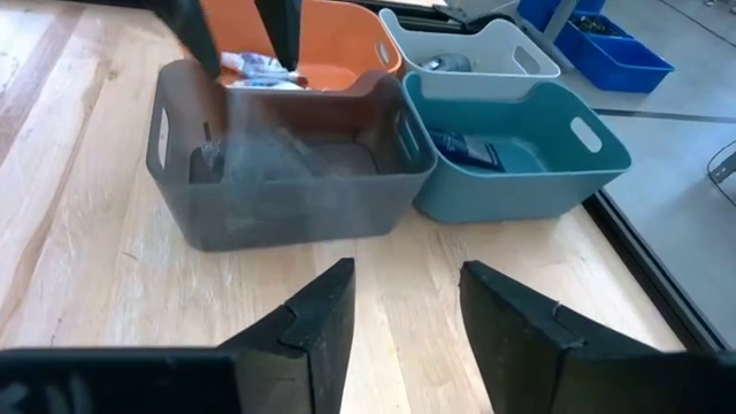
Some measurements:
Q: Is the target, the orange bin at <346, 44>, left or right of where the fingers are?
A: left
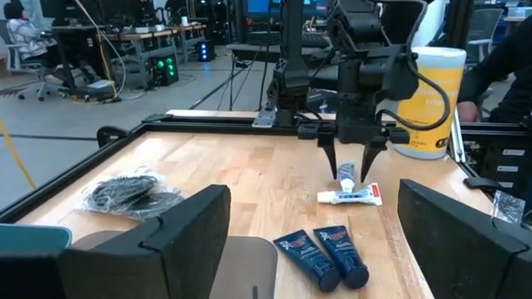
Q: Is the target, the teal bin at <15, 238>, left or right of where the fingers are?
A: left
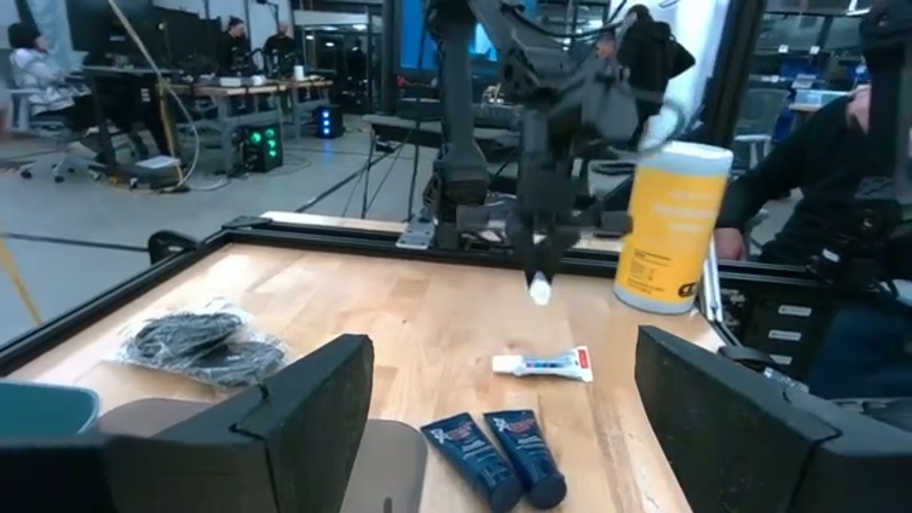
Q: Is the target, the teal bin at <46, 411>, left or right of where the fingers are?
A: left
